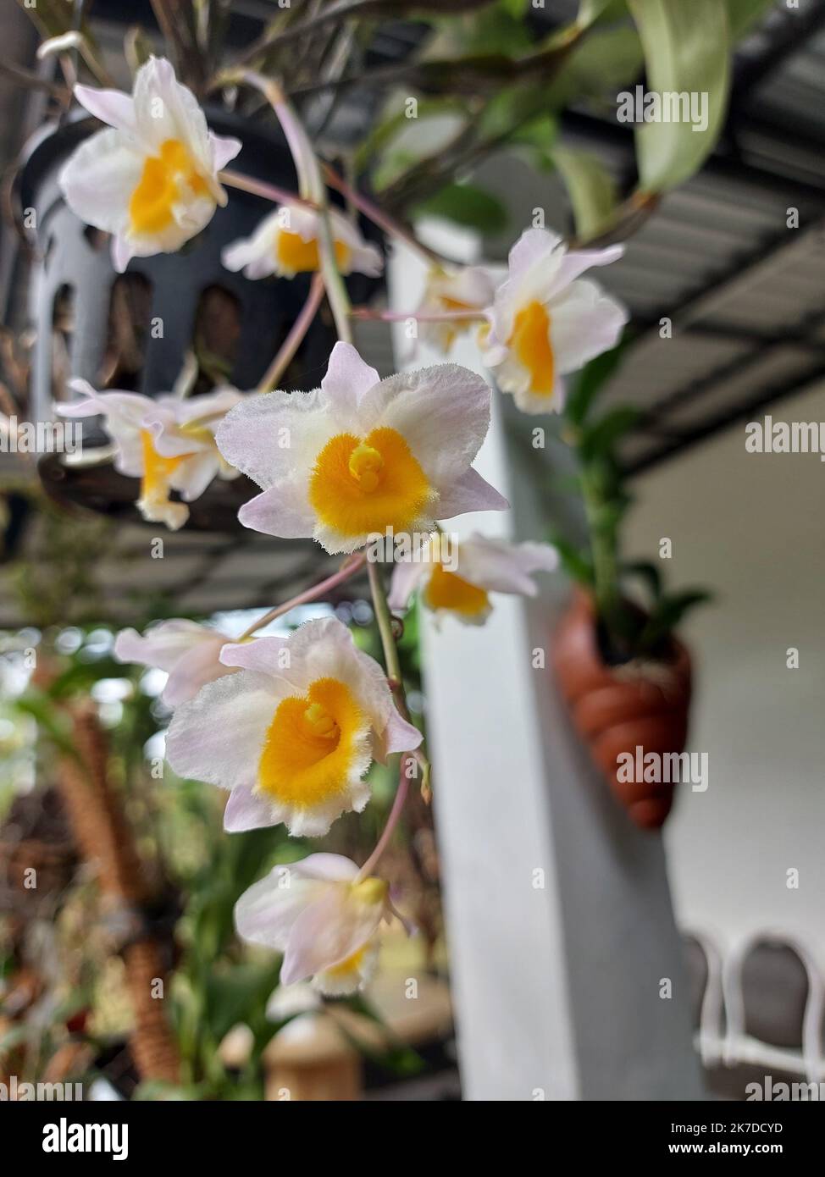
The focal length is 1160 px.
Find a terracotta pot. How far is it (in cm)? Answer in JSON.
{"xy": [624, 708], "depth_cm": 89.8}
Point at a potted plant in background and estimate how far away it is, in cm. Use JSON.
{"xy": [613, 619], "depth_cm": 97.0}
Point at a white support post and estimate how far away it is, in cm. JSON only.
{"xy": [537, 842], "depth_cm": 94.3}
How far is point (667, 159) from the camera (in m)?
0.68
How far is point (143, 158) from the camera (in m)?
0.46
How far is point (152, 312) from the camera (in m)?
0.56
